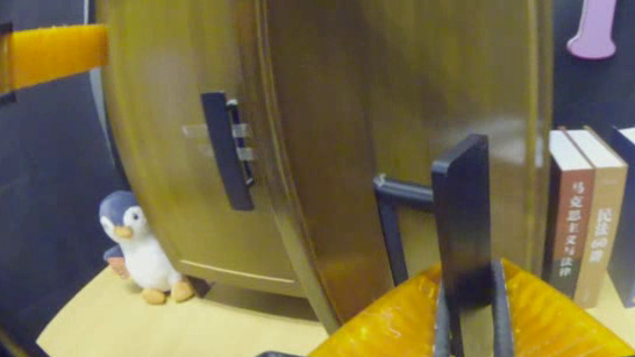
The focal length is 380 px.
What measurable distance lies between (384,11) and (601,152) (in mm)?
355

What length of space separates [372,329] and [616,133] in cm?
48.0

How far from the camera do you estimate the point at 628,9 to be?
1.724 ft

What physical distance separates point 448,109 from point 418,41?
0.151ft

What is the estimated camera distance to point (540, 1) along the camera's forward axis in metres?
0.22

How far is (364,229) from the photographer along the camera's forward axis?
15.0 centimetres

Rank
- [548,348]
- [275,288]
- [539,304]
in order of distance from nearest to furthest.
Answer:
[548,348]
[539,304]
[275,288]

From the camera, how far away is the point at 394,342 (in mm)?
97

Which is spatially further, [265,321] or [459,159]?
[265,321]

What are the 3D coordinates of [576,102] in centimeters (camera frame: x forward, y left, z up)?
(67.1, -57.4, 18.6)

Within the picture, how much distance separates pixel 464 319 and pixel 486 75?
6.30 inches

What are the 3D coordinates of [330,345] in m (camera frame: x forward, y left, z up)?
(0.099, 0.001, -0.054)

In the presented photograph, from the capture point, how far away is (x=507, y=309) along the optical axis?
0.331 feet

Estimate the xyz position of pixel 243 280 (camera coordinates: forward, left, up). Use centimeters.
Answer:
(46.7, 10.5, -14.8)

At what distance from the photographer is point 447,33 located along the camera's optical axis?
160 mm

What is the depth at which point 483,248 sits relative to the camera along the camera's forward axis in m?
0.12

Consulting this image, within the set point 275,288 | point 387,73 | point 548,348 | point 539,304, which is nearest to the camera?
point 548,348

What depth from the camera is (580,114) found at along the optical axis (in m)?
0.68

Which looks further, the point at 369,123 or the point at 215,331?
the point at 215,331

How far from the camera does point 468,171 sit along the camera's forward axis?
0.11 meters

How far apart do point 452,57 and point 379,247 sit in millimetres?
111

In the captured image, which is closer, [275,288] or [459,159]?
[459,159]

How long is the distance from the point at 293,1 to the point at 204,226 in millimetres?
386
